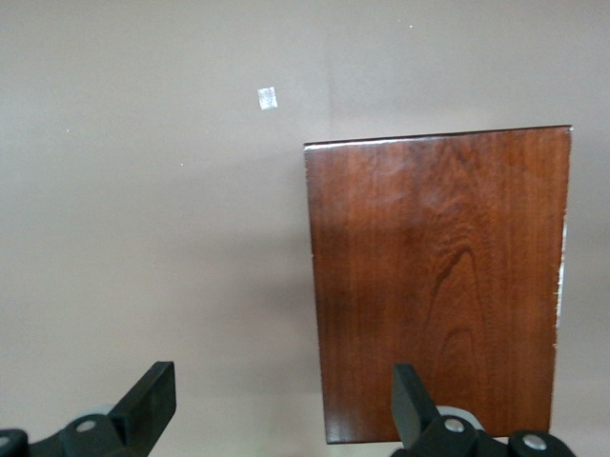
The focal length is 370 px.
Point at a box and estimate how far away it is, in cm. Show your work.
Location: (437, 286)
Endpoints: (315, 296), (561, 278)
Size in pixels = sqrt((561 - 315)^2 + (296 - 278)^2) = 247 px
Actual size: about 25.6 cm
Depth = focal length * actual size / size in pixels = 370 * 25.6 / 247 = 38.3 cm
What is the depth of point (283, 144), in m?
0.56
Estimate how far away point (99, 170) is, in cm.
57.8
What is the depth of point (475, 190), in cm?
36.3
